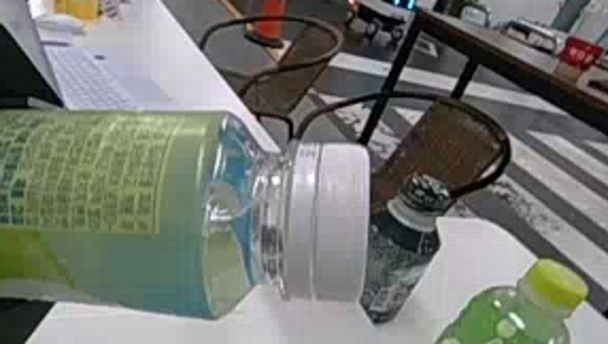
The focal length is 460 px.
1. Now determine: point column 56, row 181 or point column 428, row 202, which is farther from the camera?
point column 428, row 202
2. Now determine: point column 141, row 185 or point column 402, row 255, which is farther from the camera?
point column 402, row 255
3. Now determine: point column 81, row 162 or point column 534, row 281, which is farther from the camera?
point column 534, row 281
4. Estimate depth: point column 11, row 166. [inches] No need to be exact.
4 in
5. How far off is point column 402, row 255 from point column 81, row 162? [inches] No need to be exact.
12 in
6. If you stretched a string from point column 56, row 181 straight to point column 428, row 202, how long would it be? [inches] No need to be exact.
12 in
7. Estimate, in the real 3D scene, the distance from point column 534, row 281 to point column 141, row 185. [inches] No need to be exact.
10 in
